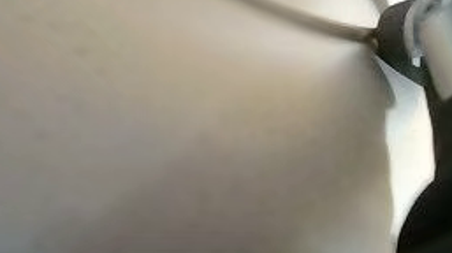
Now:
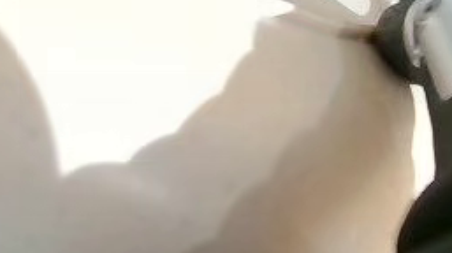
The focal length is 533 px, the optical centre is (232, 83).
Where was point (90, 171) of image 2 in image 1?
moved
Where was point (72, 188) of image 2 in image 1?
moved
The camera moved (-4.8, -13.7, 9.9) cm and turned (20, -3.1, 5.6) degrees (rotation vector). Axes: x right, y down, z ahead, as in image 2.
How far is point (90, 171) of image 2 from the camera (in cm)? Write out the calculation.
Same point in image 1: it moved, so can't triangulate
Depth by eye ~ 6.9 cm
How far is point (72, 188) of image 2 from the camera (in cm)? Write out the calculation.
Same point in image 1: it moved, so can't triangulate
Depth by eye ~ 6.8 cm
